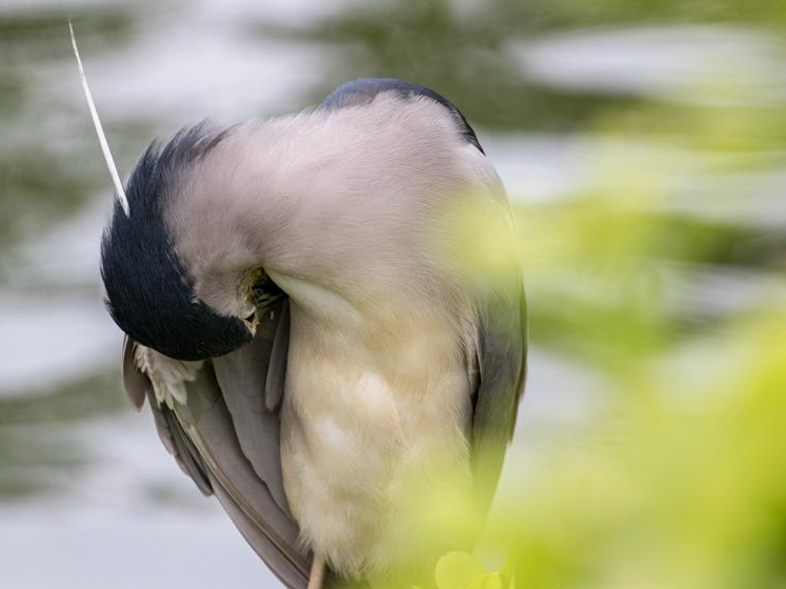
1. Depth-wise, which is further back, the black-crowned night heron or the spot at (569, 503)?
Probably the black-crowned night heron.
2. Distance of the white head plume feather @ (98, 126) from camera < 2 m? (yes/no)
Yes.
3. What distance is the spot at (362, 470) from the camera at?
Close to 1.35 m.
